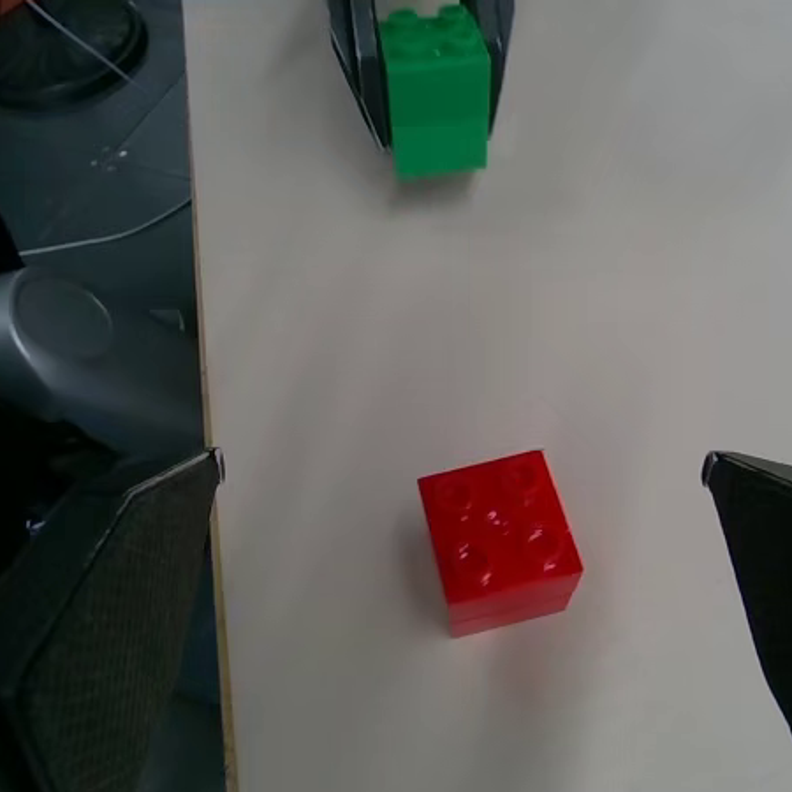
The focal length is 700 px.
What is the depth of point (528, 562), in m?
0.15
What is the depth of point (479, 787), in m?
0.16
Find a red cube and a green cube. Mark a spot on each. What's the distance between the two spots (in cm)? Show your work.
Red cube: at (498, 541), depth: about 15.1 cm
Green cube: at (439, 90), depth: about 21.6 cm
Gap in the image plane: about 13.0 cm
Depth gap = 21.6 - 15.1 = 6.5 cm
Straight-line distance = sqrt(gap in the image plane^2 + depth gap^2) = sqrt(13.0^2 + 6.5^2) = 14.5 cm
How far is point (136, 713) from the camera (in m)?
0.07
